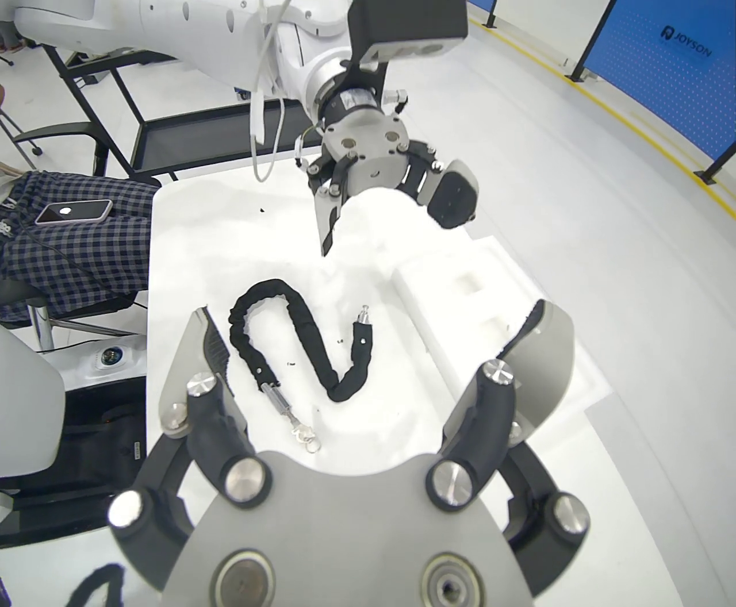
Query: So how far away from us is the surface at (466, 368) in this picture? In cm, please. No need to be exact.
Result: 39 cm from the camera.
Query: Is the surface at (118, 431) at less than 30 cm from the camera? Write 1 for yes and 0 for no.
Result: 0
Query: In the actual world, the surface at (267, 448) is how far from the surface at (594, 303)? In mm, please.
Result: ~1538 mm
